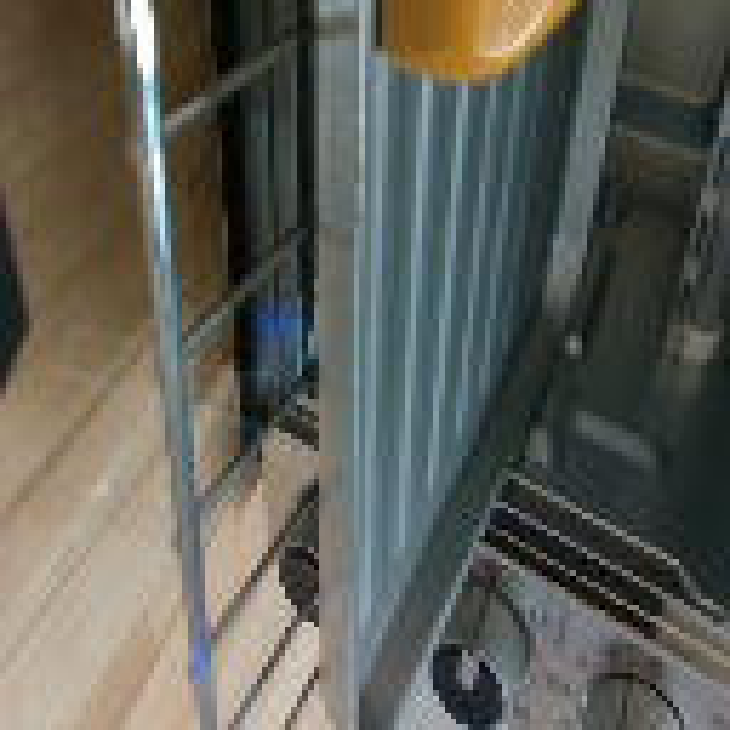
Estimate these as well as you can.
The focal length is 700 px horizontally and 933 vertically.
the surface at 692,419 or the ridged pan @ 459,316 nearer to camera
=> That's the ridged pan @ 459,316.
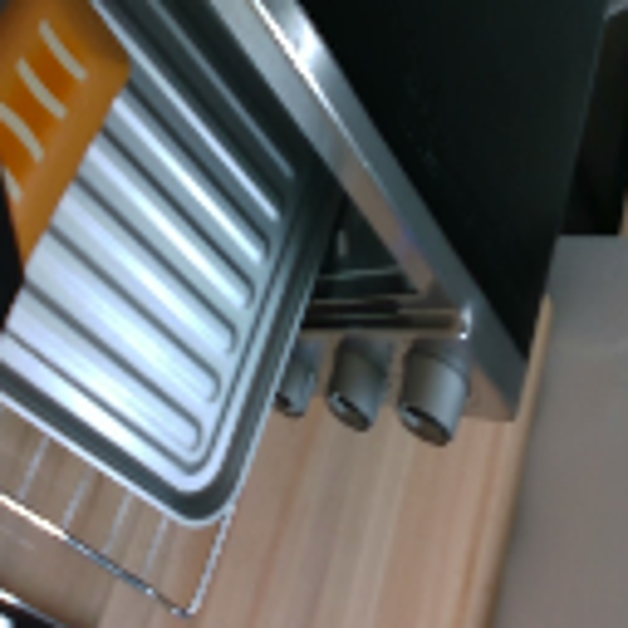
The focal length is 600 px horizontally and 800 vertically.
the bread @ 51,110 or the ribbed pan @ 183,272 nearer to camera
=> That's the bread.
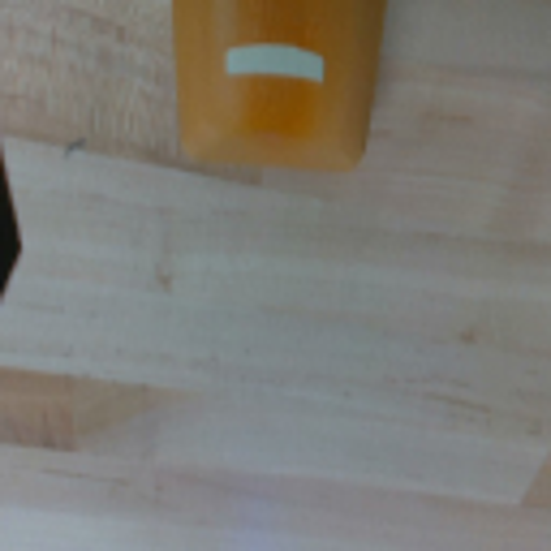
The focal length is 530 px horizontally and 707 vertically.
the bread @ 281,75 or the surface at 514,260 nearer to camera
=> That's the bread @ 281,75.
